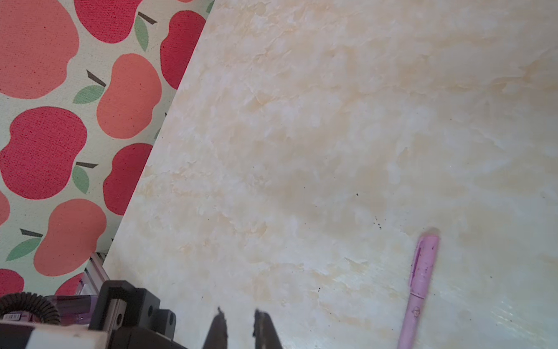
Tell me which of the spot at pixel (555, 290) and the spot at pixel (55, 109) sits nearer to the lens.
spot at pixel (555, 290)
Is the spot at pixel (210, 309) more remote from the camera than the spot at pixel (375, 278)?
yes
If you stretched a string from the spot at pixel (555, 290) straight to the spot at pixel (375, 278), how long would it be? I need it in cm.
13.6
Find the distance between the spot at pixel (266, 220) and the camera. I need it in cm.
41.8
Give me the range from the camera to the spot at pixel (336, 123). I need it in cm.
40.1
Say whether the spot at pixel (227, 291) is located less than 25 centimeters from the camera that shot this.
no
